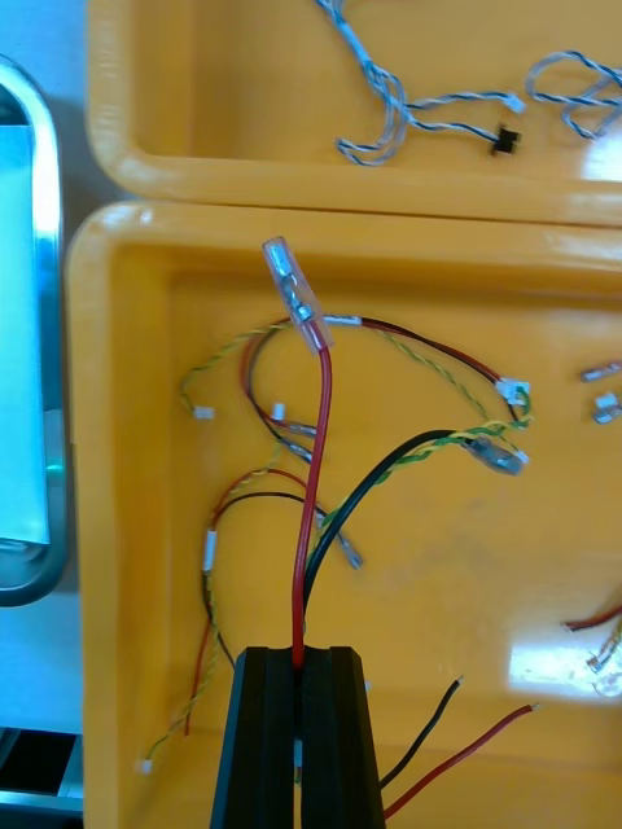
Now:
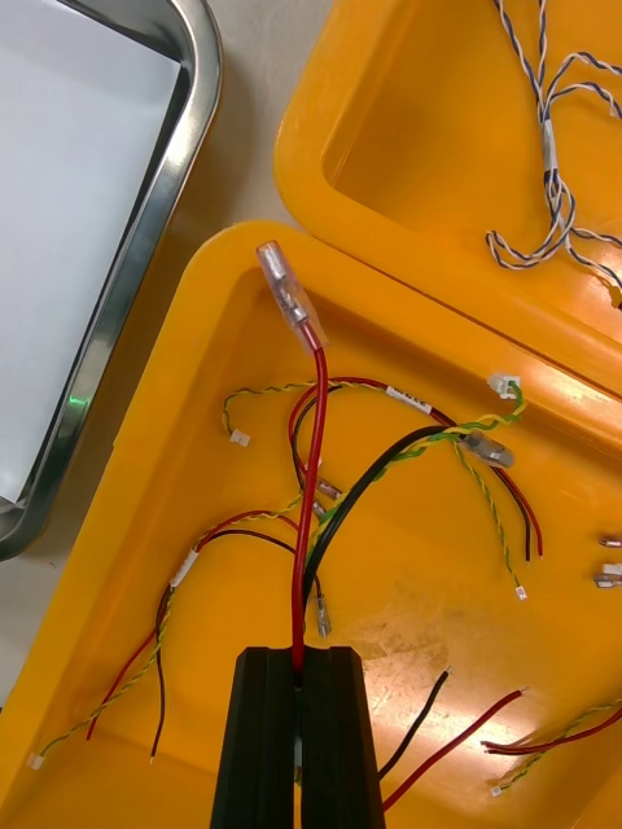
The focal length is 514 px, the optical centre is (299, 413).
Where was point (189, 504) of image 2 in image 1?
[189, 489]
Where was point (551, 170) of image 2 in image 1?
[364, 63]
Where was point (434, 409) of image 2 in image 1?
[365, 319]
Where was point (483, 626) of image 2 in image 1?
[507, 505]
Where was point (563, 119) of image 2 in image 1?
[358, 17]
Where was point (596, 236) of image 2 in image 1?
[437, 101]
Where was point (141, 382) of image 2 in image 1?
[71, 378]
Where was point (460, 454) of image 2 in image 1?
[406, 348]
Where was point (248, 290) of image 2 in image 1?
[126, 269]
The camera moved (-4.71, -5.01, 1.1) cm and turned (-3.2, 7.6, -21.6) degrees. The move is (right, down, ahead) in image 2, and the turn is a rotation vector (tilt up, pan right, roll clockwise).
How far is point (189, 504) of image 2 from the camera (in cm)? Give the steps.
In image 1: (189, 489)
Lens distortion: small
With the camera's turn undone = (189, 489) rotated by (3.2, -7.6, 21.6) degrees = (101, 403)
Disparity in y = 403 - 504 = -101 px
Pixels from centre = 403 - 413 = -10 px
Depth = (focal length * move down - pixels from centre * move ahead) / disparity = (514 * (-5.01) - (-10) * 1.1) / (-101) = (-2575.14 - (-11)) / (-101) = -2564.14 / (-101) = 25.4 cm
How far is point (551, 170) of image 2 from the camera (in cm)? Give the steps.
In image 1: (364, 63)
Lens distortion: small
With the camera's turn undone = (364, 63) rotated by (3.2, -7.6, 21.6) degrees = (429, 67)
Disparity in x = 429 - 551 = -122 px
Pixels from centre = 429 - 299 = 130 px
Depth = (focal length * move right - pixels from centre * move ahead) / disparity = (514 * (-4.71) - 130 * 1.1) / (-122) = (-2420.94 - 143) / (-122) = -2563.94 / (-122) = 21.0 cm
